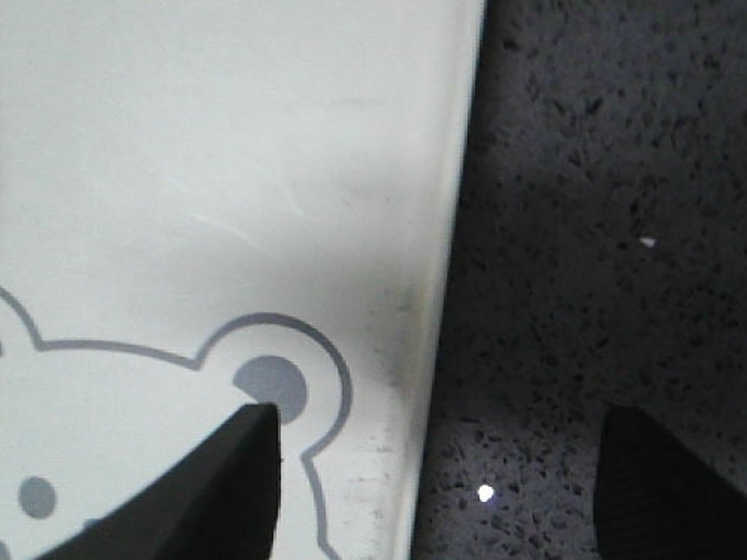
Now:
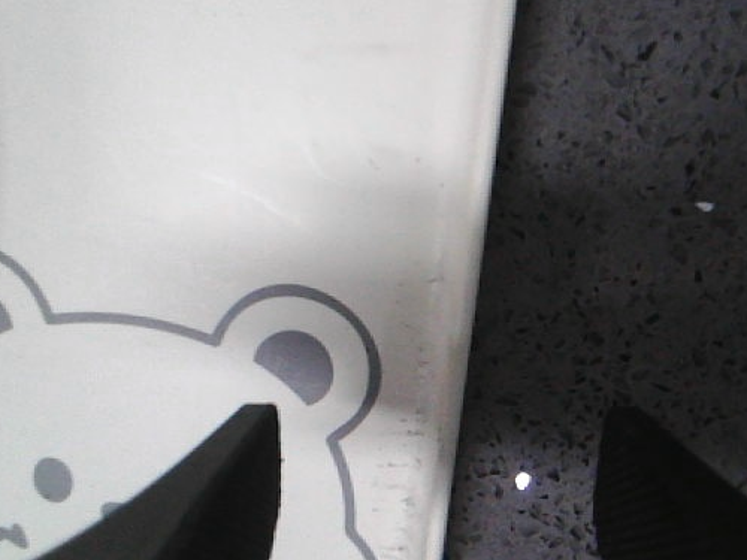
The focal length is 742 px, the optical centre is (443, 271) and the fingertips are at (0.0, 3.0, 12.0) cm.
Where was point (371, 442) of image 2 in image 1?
[342, 459]
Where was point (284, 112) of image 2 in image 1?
[266, 157]
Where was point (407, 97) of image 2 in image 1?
[379, 143]
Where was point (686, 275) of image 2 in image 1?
[632, 303]
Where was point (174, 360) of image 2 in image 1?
[157, 384]
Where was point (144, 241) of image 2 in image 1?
[131, 273]
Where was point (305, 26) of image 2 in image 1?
[288, 81]
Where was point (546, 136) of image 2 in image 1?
[505, 179]
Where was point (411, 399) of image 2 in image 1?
[380, 418]
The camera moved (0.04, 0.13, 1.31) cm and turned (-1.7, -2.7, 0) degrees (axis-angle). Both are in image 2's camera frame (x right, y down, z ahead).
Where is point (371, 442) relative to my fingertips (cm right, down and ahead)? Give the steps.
Match in image 1: (342, 459)
Lens distortion: small
Without the rotation = (342, 459) rotated by (1.7, 2.7, 0) degrees = (378, 435)
Parallax in x = 378 - 371 = 7 px, too small to triangulate
Depth by eye ≈ 14.2 cm
Right of the camera = (x - centre x) × depth / focal length = (371 - 443) × 14.2 / 742 = -1.4 cm
Down from the camera = (y - centre y) × depth / focal length = (442 - 271) × 14.2 / 742 = 3.3 cm
From the fingertips = (right, down, depth) - fingertips = (-1.4, 3.3, 14.2) - (0.0, 3.0, 12.0) = (-1.4, 0.3, 2.2) cm
Between the fingers? no
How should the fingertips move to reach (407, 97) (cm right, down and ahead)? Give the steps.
Match in image 1: (379, 143)
Lens distortion: small
Without the rotation = (379, 143) rotated by (1.7, 2.7, 0) degrees = (414, 121)
Parallax in y = 121 - 97 = 24 px
Pixels from centre = 121 - 271 = -150 px
Depth = (focal length × move down - pixels from centre × move ahead) / parallax = (742 × 0.13 - (-150) × 1.31) / 24 = (96.46 - (-196.5)) / 24 = 292.96 / 24 = 12.2 cm
Right of the camera = (x - centre x) × depth / focal length = (407 - 443) × 12.2 / 742 = -0.6 cm
Down from the camera = (y - centre y) × depth / focal length = (97 - 271) × 12.2 / 742 = -2.9 cm
From the fingertips = (right, down, depth) - fingertips = (-0.6, -2.9, 12.2) - (0.0, 3.0, 12.0) = (-0.6, -5.9, 0.2) cm
Between the fingers? no
